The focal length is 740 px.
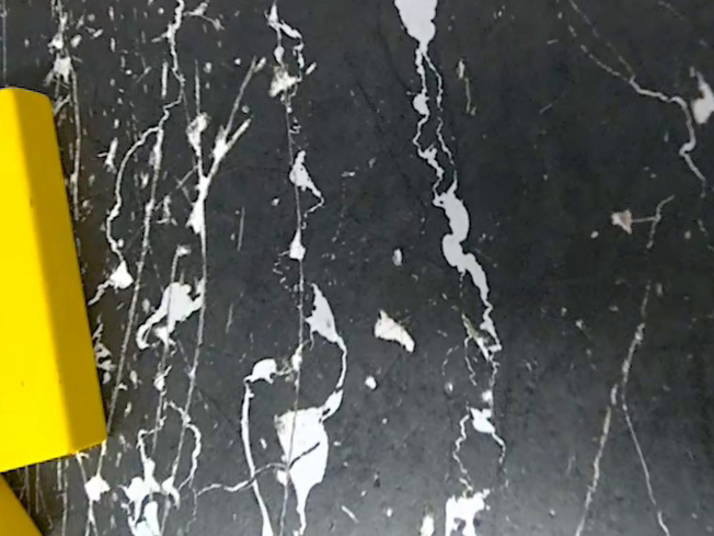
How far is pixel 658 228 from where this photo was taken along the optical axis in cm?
15.8

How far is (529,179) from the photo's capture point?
16.8 cm

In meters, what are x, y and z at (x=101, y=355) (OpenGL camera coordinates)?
(-0.067, -0.020, -0.215)

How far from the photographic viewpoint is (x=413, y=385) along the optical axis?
181 millimetres

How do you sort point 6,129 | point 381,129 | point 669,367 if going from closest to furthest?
point 669,367 → point 381,129 → point 6,129

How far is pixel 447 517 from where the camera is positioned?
17.9 cm

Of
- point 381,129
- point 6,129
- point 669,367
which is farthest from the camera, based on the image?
point 6,129

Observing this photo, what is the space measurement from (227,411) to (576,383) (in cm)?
8.9

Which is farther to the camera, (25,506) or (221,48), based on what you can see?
(25,506)

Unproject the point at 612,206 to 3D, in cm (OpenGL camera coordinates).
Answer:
(5.9, 1.3, -16.1)

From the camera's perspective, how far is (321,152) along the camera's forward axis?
0.617 ft

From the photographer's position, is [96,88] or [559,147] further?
[96,88]

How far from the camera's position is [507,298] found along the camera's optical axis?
0.562ft

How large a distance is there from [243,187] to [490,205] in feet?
0.216

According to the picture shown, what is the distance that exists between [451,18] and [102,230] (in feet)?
0.363

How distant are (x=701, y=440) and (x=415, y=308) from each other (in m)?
0.069

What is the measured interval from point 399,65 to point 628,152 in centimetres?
5.9

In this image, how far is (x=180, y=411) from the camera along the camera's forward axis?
20.6 cm

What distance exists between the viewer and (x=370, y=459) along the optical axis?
186 mm

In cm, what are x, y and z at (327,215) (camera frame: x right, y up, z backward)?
(-0.6, 1.3, -18.8)

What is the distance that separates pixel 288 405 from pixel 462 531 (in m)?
0.051

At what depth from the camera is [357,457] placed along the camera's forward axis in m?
0.187

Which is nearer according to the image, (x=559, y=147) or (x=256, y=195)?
(x=559, y=147)
